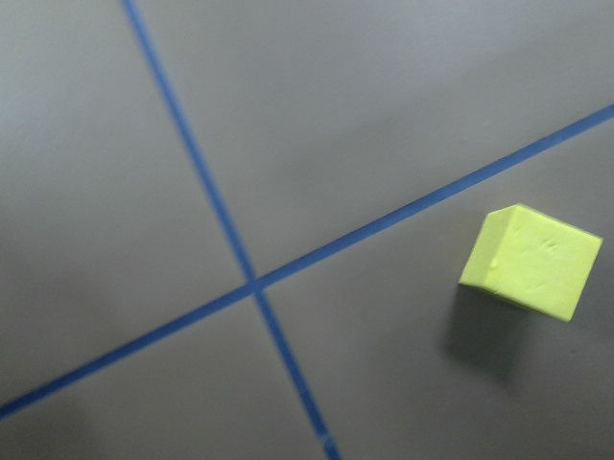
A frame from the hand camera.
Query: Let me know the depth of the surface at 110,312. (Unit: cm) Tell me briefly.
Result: About 37 cm.
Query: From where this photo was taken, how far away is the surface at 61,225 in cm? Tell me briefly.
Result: Looks like 38 cm.
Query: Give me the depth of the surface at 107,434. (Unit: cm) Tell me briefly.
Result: Somewhere near 36 cm.
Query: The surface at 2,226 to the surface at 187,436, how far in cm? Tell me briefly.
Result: Roughly 24 cm in a straight line.
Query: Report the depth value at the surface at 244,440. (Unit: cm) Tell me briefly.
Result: Roughly 36 cm from the viewpoint.
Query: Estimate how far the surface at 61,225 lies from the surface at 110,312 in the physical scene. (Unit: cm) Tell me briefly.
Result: My estimate is 9 cm.
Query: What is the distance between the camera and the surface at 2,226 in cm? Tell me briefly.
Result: That's 38 cm.
